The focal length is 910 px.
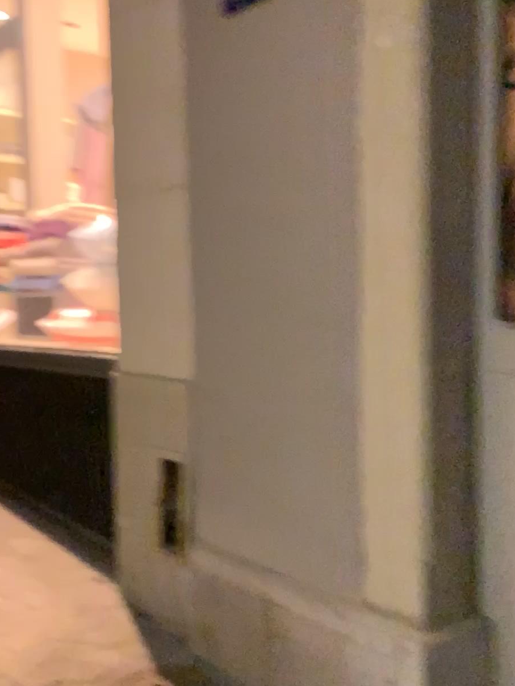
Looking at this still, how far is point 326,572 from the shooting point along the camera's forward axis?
208cm

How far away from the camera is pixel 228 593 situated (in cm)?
230

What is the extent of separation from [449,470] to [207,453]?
79cm

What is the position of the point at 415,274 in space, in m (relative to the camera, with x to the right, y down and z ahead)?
(0.33, -0.14, 1.89)

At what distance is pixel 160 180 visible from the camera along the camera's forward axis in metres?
2.50

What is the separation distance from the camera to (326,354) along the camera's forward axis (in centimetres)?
205

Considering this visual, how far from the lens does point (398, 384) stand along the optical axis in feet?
6.33

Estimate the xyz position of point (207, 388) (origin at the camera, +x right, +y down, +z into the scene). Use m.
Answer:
(-0.13, 0.12, 2.41)

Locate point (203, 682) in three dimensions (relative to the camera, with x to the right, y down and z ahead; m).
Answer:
(-0.14, 0.87, 2.32)

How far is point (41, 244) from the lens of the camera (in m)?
3.65

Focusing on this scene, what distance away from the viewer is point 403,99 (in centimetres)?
185

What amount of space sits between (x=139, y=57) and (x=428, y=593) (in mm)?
1589

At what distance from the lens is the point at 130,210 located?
2542 millimetres

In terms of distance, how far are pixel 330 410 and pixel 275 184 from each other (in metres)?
0.56

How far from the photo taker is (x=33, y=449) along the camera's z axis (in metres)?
3.67
